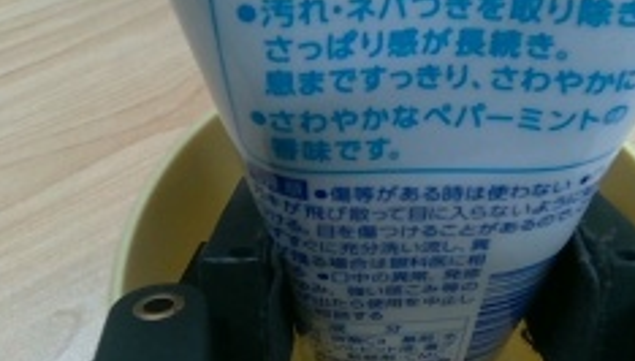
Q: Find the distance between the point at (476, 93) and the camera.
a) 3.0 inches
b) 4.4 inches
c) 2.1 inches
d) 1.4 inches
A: c) 2.1 inches
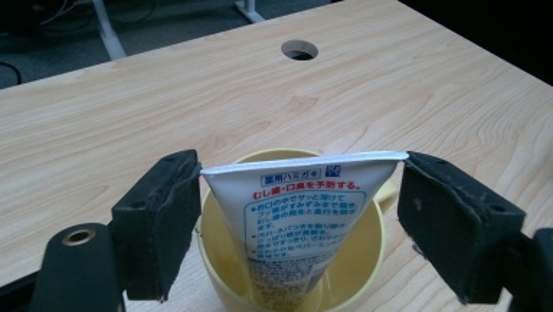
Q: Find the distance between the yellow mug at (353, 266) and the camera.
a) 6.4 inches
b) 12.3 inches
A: a) 6.4 inches
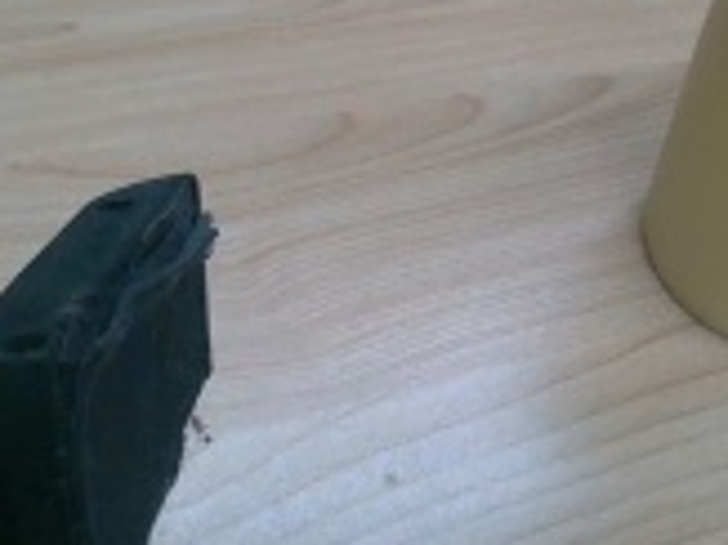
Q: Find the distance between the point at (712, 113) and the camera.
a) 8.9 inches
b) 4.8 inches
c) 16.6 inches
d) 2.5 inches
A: a) 8.9 inches
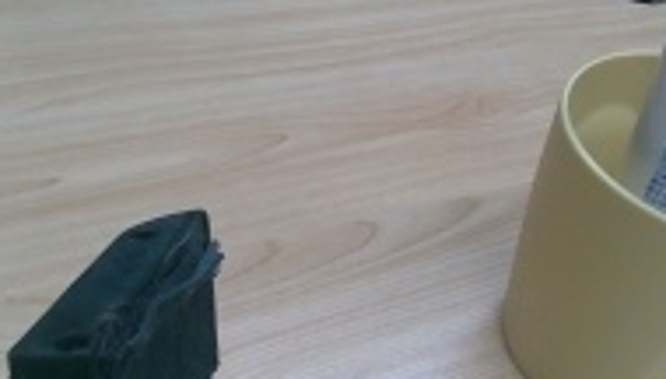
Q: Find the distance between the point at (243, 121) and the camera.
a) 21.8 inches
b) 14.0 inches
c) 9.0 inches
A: b) 14.0 inches
